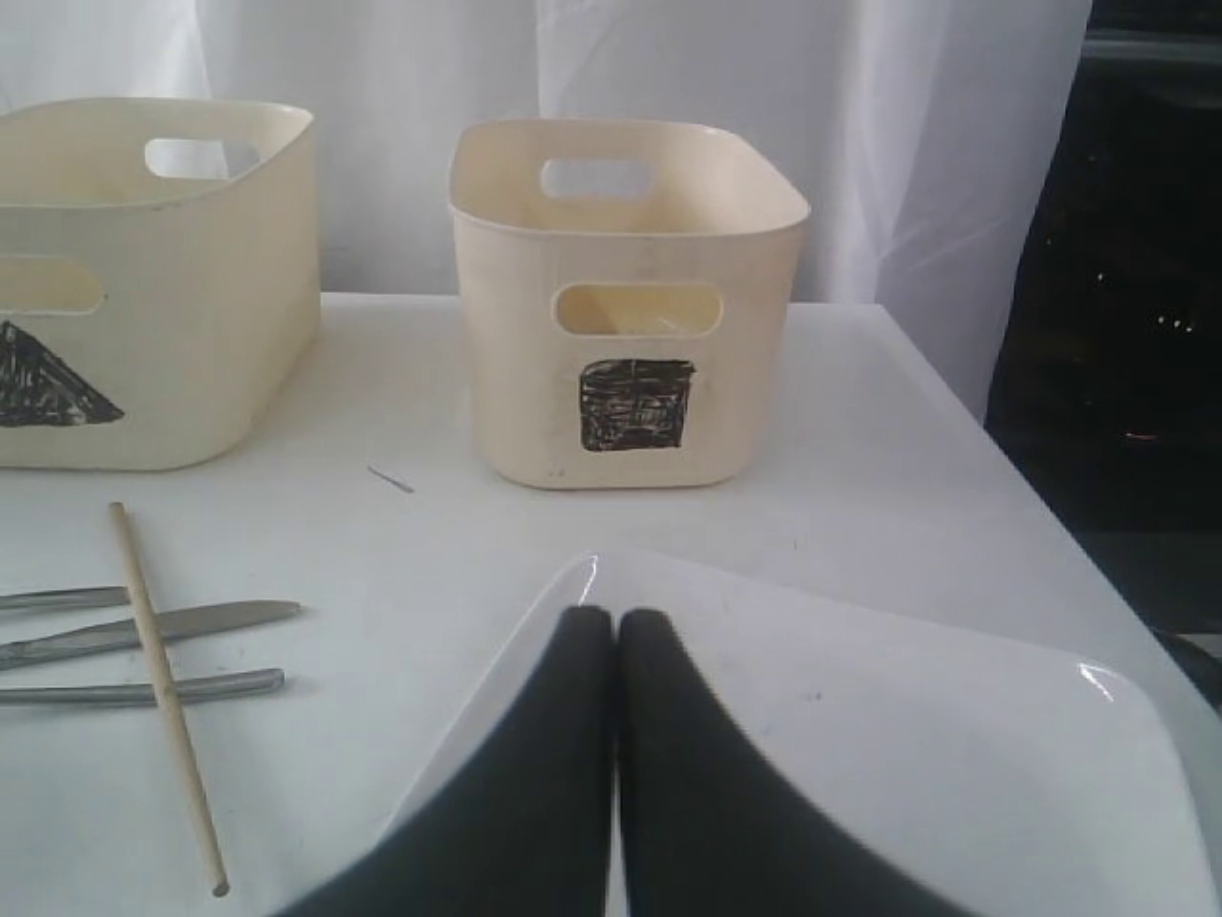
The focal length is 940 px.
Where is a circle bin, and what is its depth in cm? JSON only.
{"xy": [625, 316], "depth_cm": 63.2}
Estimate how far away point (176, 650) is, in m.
0.360
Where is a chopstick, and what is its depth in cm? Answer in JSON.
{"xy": [146, 621], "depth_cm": 36.9}
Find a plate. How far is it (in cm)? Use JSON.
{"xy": [1007, 768], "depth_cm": 32.4}
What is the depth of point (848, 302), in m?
0.727
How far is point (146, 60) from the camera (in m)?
0.623
